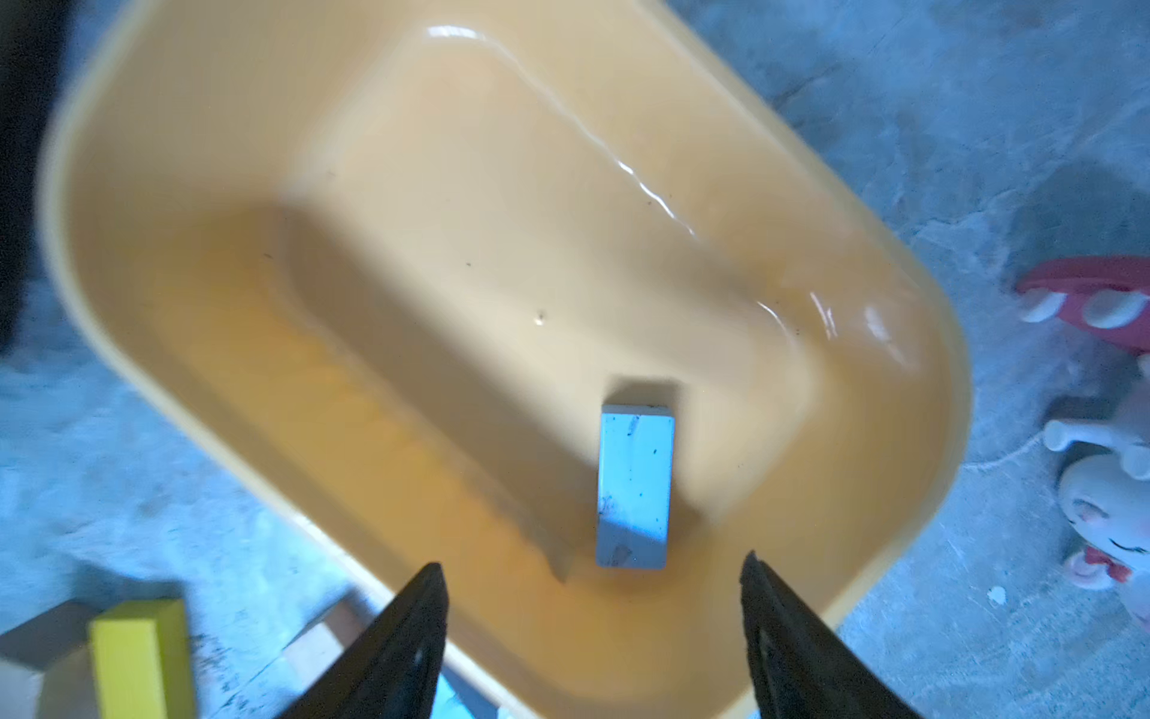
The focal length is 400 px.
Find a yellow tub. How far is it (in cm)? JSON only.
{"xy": [188, 154], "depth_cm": 13.6}
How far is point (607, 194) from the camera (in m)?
0.161
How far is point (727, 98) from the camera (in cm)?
9.9
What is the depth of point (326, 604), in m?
0.184
